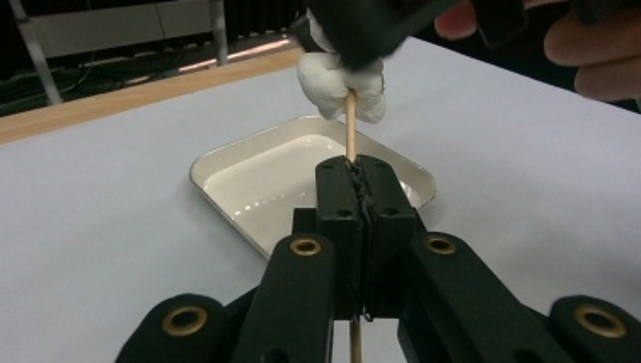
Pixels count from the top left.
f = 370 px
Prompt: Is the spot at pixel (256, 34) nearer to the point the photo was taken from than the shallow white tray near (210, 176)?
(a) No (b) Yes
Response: a

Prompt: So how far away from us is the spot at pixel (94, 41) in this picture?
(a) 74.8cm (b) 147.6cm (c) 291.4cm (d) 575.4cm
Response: b

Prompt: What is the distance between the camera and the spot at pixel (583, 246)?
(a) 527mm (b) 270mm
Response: b

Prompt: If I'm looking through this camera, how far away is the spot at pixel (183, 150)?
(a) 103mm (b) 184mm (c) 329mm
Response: c

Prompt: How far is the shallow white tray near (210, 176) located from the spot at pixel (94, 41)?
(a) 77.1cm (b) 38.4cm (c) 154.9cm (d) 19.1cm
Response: c

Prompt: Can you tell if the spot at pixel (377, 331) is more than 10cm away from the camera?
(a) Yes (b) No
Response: a

